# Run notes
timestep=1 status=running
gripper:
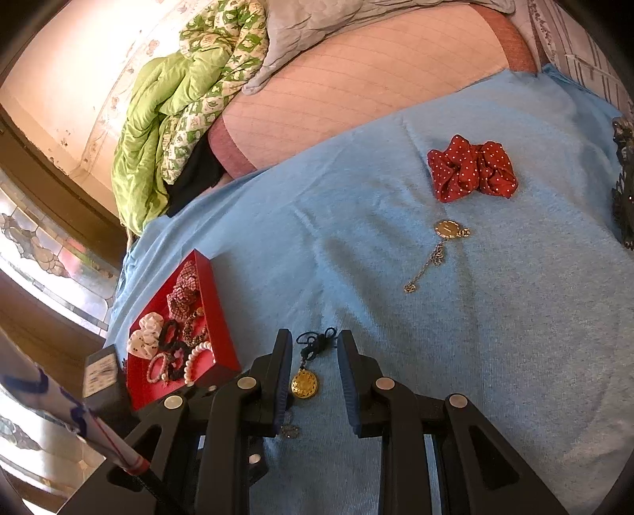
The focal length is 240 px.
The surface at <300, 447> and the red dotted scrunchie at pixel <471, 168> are 277 millimetres apart.
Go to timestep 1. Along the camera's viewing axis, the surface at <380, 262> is 215 millimetres out.
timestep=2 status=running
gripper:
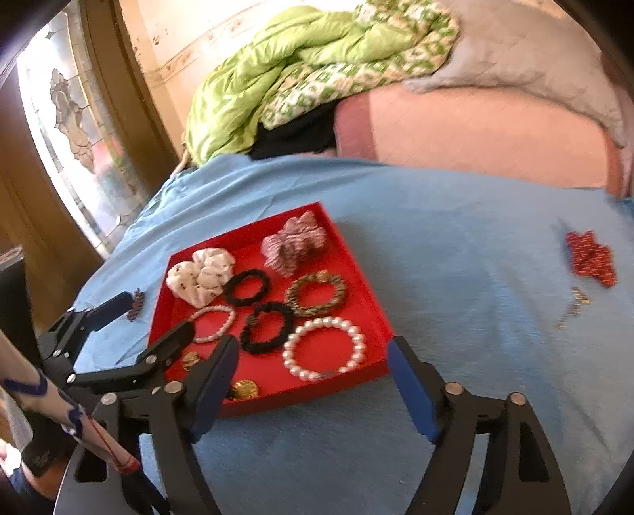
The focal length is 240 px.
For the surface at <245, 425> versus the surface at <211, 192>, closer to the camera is the surface at <245, 425>.
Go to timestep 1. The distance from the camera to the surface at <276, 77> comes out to 373 millimetres.
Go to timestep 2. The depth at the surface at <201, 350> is 233 millimetres.
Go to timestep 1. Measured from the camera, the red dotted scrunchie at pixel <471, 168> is 167 millimetres away.
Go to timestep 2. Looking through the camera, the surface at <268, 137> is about 574 millimetres away.
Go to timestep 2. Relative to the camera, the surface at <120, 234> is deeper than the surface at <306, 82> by 342 millimetres.
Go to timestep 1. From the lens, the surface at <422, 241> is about 201 millimetres away.
